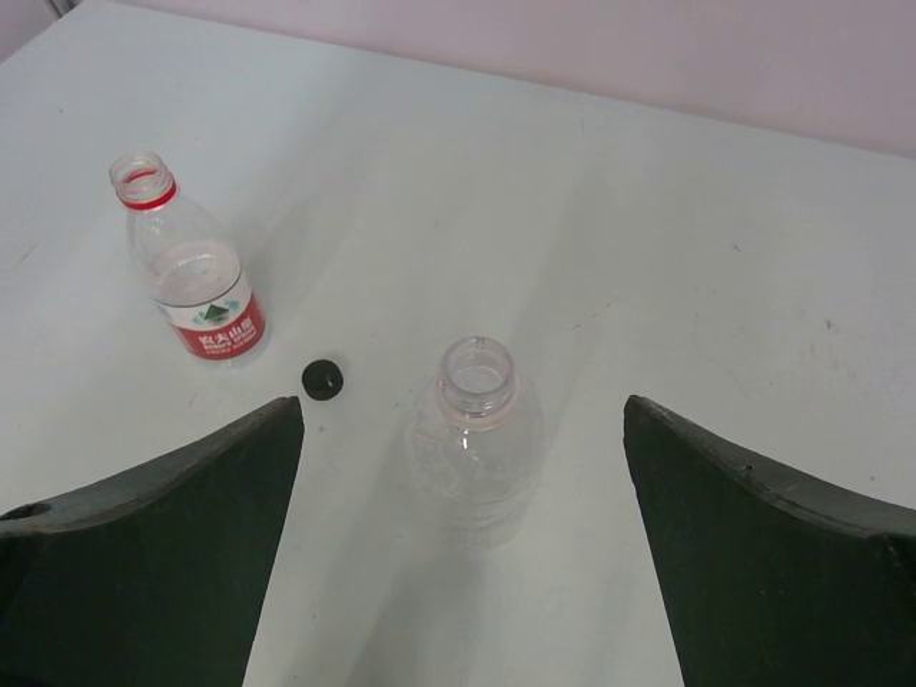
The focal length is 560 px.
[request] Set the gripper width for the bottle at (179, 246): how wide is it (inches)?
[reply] 2.1 in.
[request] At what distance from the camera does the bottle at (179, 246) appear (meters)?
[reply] 0.339 m.
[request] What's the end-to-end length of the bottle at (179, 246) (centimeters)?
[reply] 15.5 cm.
